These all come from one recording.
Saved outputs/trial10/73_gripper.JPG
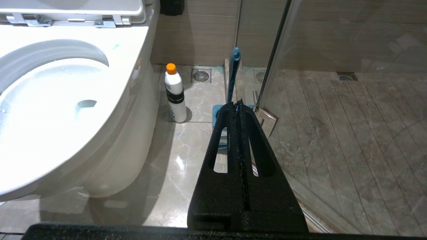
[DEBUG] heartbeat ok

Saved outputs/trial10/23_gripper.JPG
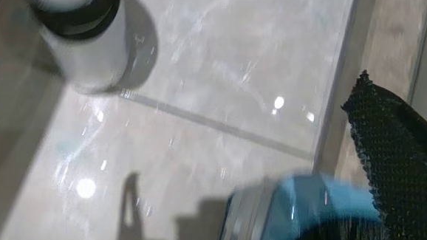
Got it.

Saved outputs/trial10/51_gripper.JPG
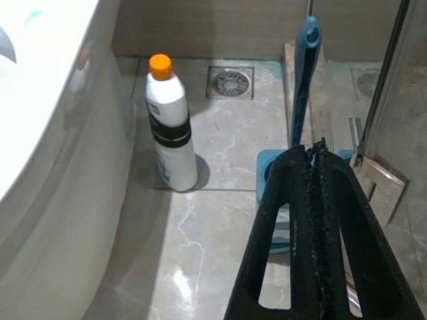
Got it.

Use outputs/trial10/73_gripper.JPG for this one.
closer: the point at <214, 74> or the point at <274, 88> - the point at <274, 88>
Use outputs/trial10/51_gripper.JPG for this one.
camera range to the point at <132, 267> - 81.9 centimetres
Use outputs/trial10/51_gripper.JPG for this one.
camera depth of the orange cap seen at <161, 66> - 72.3 centimetres
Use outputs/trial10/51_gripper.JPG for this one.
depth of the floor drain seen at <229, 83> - 108.3 centimetres
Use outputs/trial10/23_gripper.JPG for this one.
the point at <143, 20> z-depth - 39.6 centimetres
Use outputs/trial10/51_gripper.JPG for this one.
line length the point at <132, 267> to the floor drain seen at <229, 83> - 46.5 centimetres
